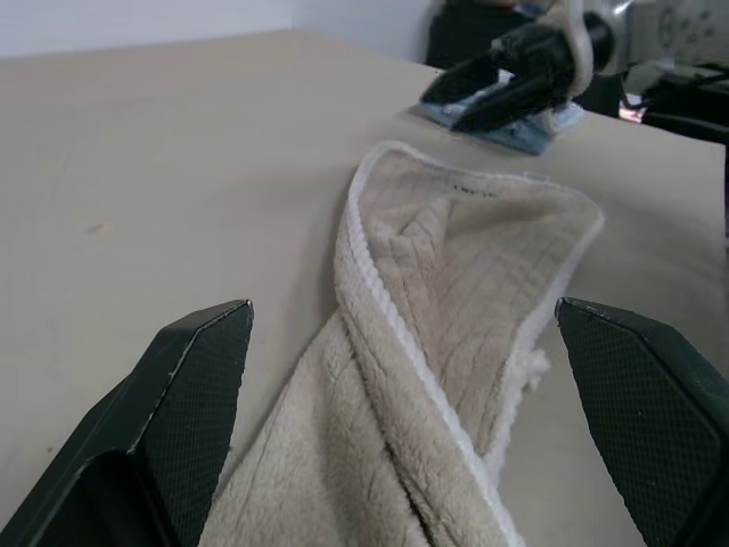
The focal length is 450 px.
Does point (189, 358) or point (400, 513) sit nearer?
point (189, 358)

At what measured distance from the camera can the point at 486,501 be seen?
0.16 metres

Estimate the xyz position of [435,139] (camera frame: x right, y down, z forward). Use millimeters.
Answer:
(71, -151, 493)

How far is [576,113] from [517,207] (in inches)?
10.08

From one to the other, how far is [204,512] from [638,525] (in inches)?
2.76

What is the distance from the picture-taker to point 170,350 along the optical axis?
2.81 inches

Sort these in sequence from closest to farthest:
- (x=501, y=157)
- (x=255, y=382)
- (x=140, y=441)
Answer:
(x=140, y=441)
(x=255, y=382)
(x=501, y=157)

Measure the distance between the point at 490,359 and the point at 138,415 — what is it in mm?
185

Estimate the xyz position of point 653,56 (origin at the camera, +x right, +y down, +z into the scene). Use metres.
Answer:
(0.206, -0.162, 0.325)

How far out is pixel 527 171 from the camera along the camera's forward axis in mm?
447

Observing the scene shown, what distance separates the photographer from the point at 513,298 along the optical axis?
26.5 centimetres

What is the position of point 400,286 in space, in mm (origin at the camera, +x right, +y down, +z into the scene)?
(17, 6, 258)

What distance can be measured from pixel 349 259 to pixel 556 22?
0.24 meters

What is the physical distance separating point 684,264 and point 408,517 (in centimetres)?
30.2

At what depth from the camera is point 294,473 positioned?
0.16 meters

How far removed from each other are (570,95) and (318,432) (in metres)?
0.31

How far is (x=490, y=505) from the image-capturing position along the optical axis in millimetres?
155

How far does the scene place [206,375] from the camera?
7.6 cm

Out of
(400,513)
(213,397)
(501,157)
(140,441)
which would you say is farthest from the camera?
(501,157)

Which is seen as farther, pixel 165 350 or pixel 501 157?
pixel 501 157

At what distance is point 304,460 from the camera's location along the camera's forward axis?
165mm

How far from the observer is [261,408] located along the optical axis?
0.622 ft

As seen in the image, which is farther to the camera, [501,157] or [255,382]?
[501,157]
